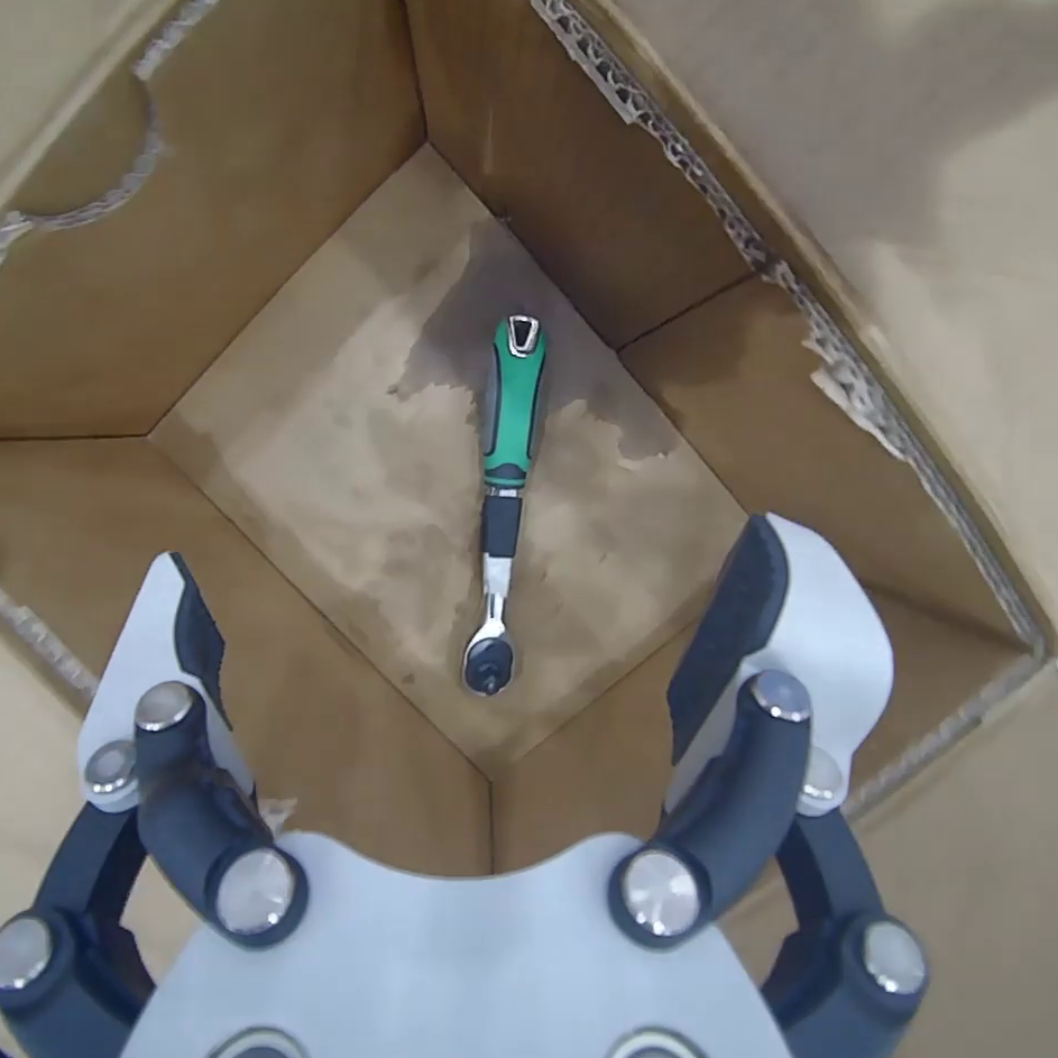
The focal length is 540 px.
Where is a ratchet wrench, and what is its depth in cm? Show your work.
Position in the image: (499, 490)
Edge pixels: (487, 696), (523, 313)
Span in pixels = √((523 − 487)² + (696 − 313)²) = 385 px
Actual span ≈ 20.4 cm
Depth = focal length × actual span / span in pixels = 540 × 20.4 / 385 = 28.6 cm
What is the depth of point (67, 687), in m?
0.164
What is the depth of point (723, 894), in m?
0.062
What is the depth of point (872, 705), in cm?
7.6
